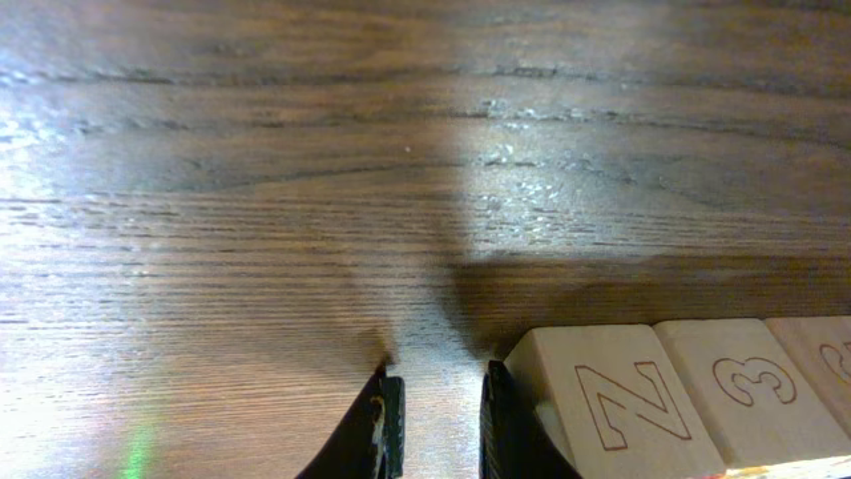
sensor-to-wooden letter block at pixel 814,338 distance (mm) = 97
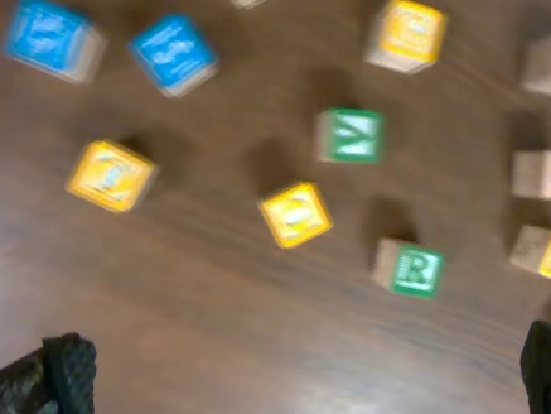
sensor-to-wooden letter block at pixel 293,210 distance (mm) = 241
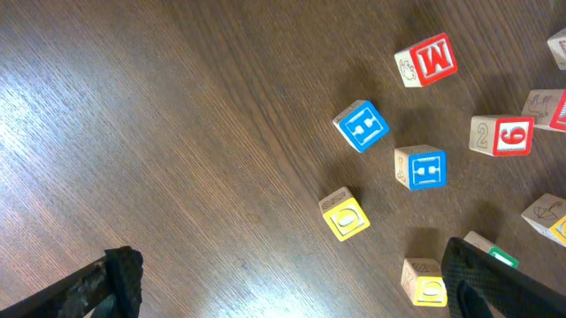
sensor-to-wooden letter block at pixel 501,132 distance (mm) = 224
